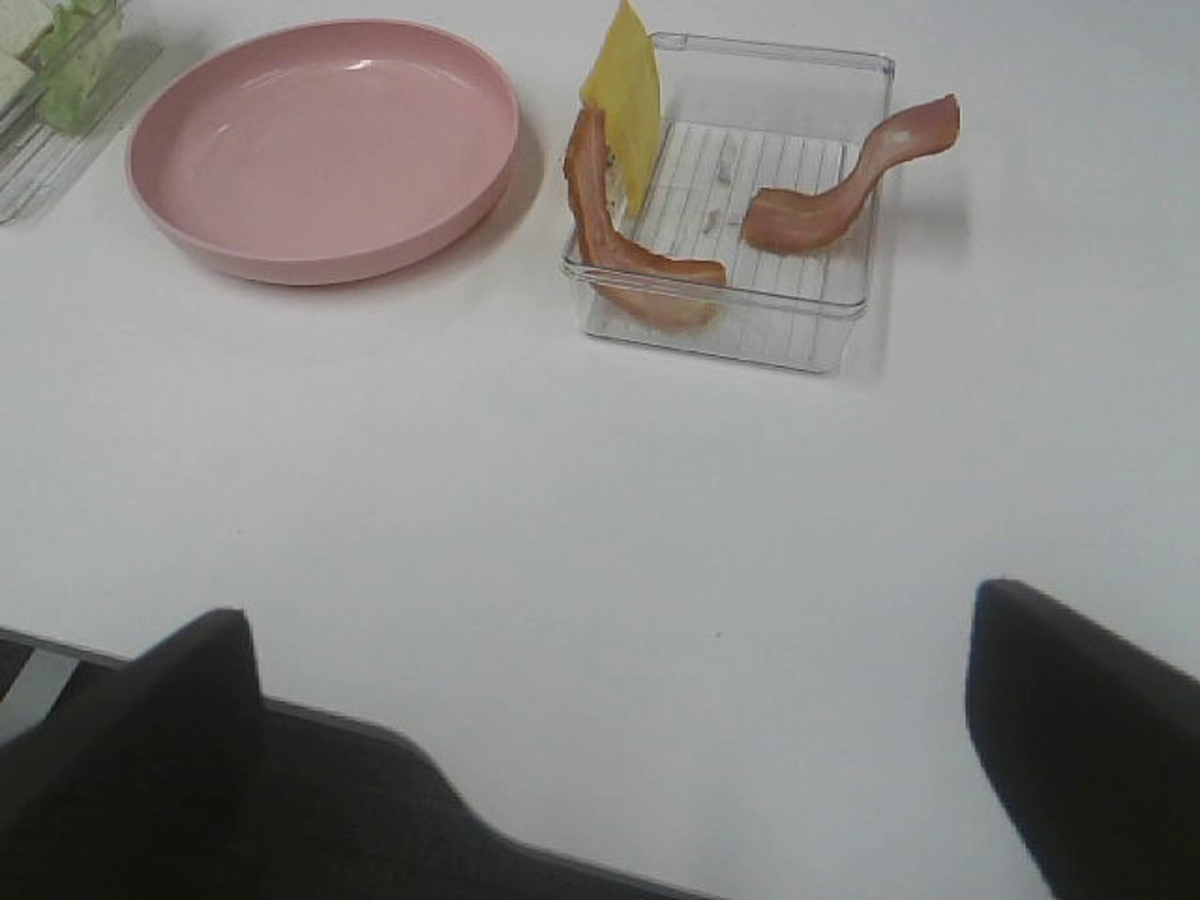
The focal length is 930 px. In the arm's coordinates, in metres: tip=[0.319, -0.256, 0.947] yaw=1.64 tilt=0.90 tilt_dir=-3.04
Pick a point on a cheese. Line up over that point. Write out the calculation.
Cheese: at (623, 83)
Spot straight below the gripper: (613, 848)
Gap right in the picture ≈ 0.011 m
Gap up in the picture ≈ 0.333 m
Picture right, in the arm's axes = (cos(yaw), sin(yaw)) = (cos(1.64), sin(1.64)) = (-0.069, 0.998)
Picture up, in the arm's axes = (-sin(yaw), cos(yaw)) = (-0.998, -0.069)
Move = gap right * picture right + gap up * picture up = 0.011 * (-0.069, 0.998) + 0.333 * (-0.998, -0.069) = (-0.333, -0.012) m
Target = tip + move = (0.319, -0.256) + (-0.333, -0.012) = (-0.014, -0.268) m
Length of the move = sqrt((-0.333)^2 + (-0.012)^2) = 0.333 m
Lined up already (within 0.02 m)? 0.333 >= 0.02, so no
